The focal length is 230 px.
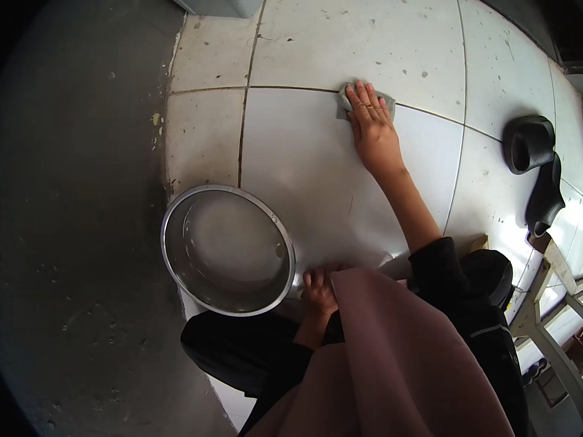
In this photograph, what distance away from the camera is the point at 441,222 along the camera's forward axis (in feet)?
1.20

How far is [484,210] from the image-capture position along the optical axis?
344mm

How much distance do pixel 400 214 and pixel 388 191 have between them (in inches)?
1.51

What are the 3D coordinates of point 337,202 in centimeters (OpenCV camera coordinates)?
(7.6, -2.8, 37.1)

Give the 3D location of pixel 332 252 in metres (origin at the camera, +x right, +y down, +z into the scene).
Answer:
(0.075, 0.062, 0.399)

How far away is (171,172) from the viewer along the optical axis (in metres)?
0.38

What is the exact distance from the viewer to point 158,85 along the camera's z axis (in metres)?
0.30

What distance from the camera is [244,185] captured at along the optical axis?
0.38 meters

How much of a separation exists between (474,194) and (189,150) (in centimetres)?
55.7

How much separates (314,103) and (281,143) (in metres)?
0.09

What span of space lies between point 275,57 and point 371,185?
10.86 inches

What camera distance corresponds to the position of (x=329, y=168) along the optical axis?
1.168ft

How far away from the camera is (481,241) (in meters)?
0.36

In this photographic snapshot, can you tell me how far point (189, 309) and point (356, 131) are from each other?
0.54 metres

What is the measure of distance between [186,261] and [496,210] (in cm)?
64.8

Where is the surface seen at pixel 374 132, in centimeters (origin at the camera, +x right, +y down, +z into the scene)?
(11.5, -12.3, 28.5)

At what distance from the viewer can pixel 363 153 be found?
0.31 meters

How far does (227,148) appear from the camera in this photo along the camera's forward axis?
360 mm
